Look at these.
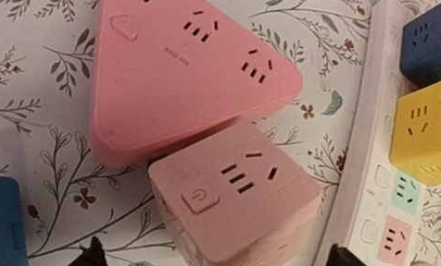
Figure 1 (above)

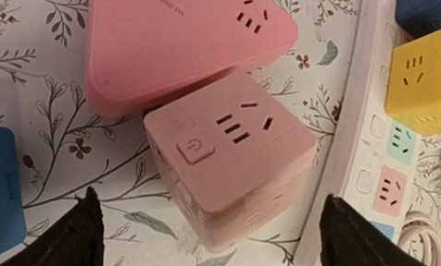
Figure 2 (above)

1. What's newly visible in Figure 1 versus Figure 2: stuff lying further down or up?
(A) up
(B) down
A
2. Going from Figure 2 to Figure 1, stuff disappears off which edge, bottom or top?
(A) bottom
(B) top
A
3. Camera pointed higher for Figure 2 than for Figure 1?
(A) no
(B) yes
A
